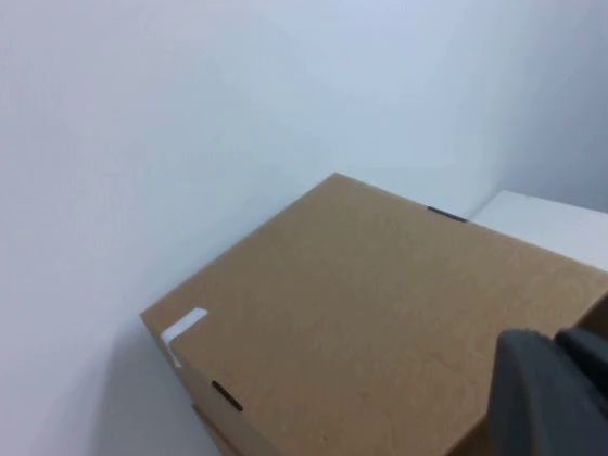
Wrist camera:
- Between the spot at pixel 136,29 and the spot at pixel 407,155, which is at greater depth?
- the spot at pixel 407,155
- What's the range from the camera to the spot at pixel 450,41?
- 72.3 cm
- Tell me how far into the scene the spot at pixel 391,140 sits, measured from the camera.
- 70.5 cm
- From the camera, how far is the spot at pixel 459,340?
- 43.6 cm
- Estimate how far from the lens the spot at pixel 401,46 is.
- 67.3 cm
- Checking: how far is the spot at pixel 507,32 from my camera right now?
- 78.7 cm
- What's the as-the-crow-flies distance from the spot at pixel 450,41 to the spot at pixel 136,29?
- 37.3 cm
